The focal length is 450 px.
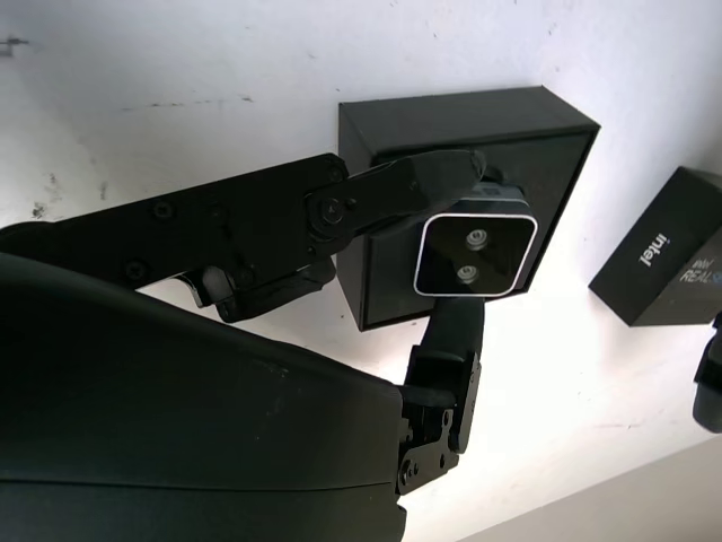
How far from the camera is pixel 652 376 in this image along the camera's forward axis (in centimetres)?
39.0

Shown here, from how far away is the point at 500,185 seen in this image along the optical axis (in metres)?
0.16

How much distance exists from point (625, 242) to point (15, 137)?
0.29 metres

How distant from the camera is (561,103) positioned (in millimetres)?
168

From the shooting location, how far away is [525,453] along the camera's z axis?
399 mm

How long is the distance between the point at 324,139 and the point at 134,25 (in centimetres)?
6.8

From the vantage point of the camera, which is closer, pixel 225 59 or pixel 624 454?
pixel 225 59

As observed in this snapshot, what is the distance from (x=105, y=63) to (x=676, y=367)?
0.47 metres

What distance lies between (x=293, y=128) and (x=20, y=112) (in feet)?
0.27

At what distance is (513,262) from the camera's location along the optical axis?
16.3 centimetres

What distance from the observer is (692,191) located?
236 mm

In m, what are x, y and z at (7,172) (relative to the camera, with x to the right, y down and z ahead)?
(-0.116, -0.032, 0.140)

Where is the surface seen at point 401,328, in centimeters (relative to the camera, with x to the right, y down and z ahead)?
(1.7, 3.0, 24.0)

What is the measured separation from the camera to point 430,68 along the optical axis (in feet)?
0.54

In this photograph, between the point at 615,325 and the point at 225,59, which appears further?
the point at 615,325

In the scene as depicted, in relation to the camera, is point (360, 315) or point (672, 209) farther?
point (672, 209)

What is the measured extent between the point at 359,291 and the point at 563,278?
153 millimetres

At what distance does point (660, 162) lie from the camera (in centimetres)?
23.2

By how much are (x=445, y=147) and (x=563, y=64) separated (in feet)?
0.27

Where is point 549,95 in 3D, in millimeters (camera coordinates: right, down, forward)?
(71, -69, 173)

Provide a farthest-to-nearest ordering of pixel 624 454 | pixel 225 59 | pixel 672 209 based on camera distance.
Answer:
1. pixel 624 454
2. pixel 672 209
3. pixel 225 59

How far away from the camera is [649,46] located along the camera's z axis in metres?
0.19

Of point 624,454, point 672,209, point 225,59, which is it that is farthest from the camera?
point 624,454
